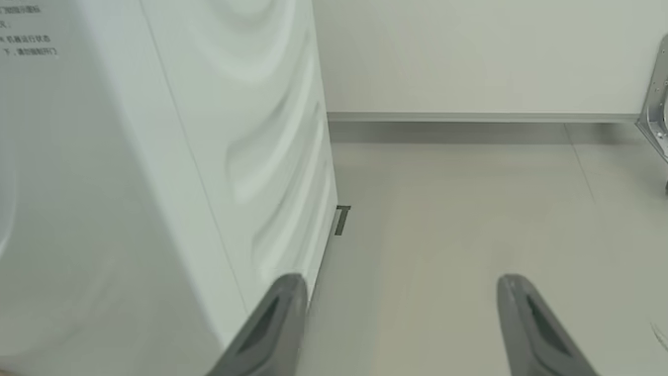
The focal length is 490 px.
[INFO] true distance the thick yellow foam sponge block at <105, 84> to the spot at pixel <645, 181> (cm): Not visible.
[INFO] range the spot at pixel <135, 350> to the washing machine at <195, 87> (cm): 22.0
